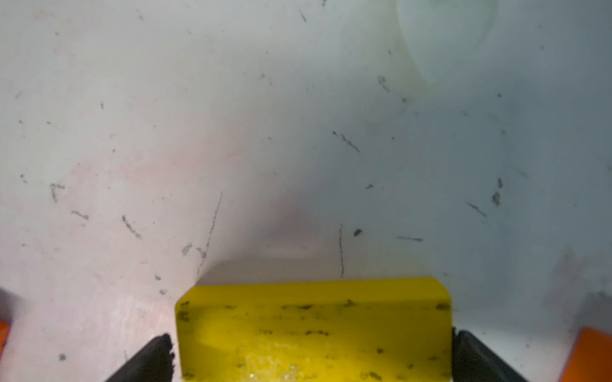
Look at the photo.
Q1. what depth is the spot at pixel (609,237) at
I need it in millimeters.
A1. It's roughly 102 mm from the lens.

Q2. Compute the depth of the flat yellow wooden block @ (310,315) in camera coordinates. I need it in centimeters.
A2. Depth: 9.0 cm.

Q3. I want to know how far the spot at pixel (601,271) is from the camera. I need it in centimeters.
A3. Roughly 10.3 cm.

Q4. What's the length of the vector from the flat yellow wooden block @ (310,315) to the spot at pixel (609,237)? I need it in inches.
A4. It's about 4.2 in.

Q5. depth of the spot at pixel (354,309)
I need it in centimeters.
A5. Depth: 9.0 cm.

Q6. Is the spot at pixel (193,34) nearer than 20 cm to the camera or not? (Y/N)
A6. Y

